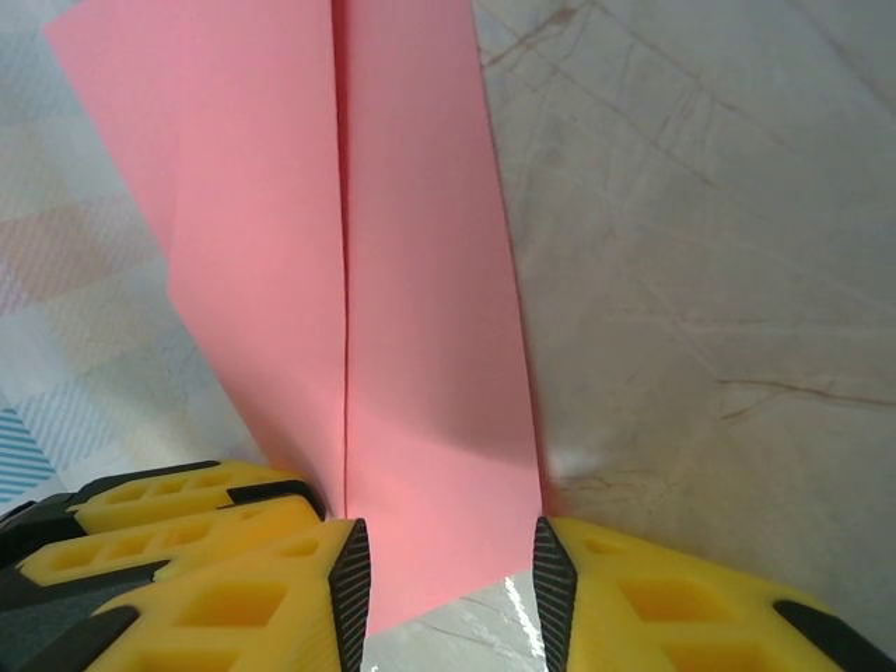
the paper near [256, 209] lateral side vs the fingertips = left
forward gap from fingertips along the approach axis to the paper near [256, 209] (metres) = 0.041
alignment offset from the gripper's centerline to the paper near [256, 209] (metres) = 0.038 left, 0.047 up
